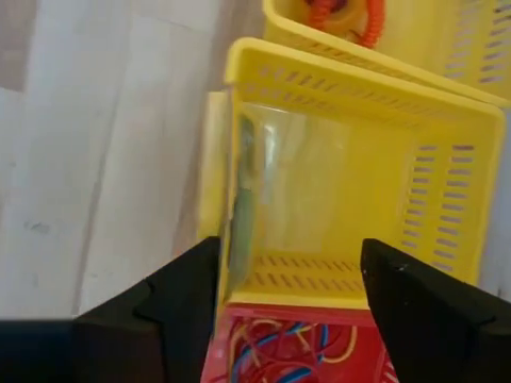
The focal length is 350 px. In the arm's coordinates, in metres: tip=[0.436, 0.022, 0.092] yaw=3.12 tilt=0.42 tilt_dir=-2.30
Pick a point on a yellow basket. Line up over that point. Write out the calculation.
Yellow basket: at (419, 149)
Where the gripper would land: (251, 228)
Offset right in the image ≈ 0.125 m
Offset up in the image ≈ 0.043 m
Image right, in the arm's axes = (cos(yaw), sin(yaw)) = (cos(3.12), sin(3.12)) = (-1.000, 0.022)
Image up, in the arm's axes = (-sin(yaw), cos(yaw)) = (-0.022, -1.000)
Move = offset right · image right + offset up · image up = 0.125 · (-1.000, 0.022) + 0.043 · (-0.022, -1.000) = (-0.126, -0.040) m
Goal = tip + move = (0.436, 0.022) + (-0.126, -0.040) = (0.310, -0.018) m
Distance to move = √((-0.126)² + (-0.040)²) = 0.132 m
Already lined up (within 0.02 m)? 0.132 ≥ 0.02, so no
